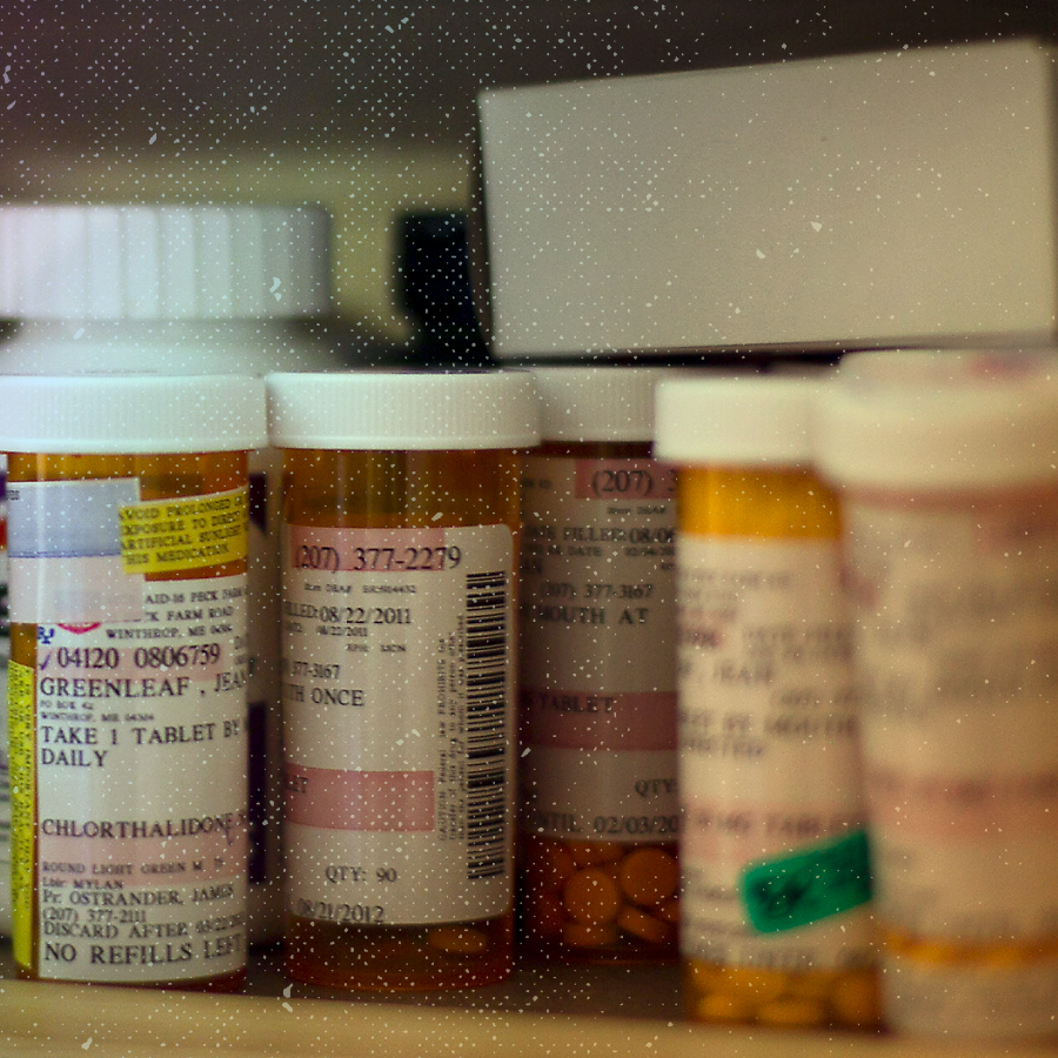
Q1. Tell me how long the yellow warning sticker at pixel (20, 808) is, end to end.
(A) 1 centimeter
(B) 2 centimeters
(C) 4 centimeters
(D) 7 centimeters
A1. (C)

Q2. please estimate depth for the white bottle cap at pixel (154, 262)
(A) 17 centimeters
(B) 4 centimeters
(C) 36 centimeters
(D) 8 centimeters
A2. (C)

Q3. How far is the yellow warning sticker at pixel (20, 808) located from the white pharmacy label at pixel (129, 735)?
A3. 2 centimeters.

